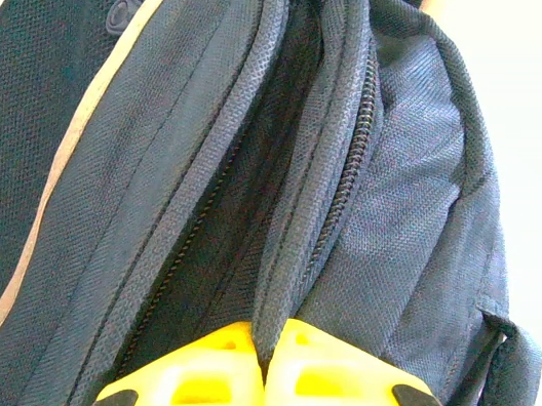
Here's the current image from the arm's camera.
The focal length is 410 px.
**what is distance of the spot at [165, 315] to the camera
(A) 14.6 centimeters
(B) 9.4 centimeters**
B

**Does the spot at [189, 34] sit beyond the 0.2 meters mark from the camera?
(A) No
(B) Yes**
A

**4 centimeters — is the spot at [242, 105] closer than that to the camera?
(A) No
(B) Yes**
A

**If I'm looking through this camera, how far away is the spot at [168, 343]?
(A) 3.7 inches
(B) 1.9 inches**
A

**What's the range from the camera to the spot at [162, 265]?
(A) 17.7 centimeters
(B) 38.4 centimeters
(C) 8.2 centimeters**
C

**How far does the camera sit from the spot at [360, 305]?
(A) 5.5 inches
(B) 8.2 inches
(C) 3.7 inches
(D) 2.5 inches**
C

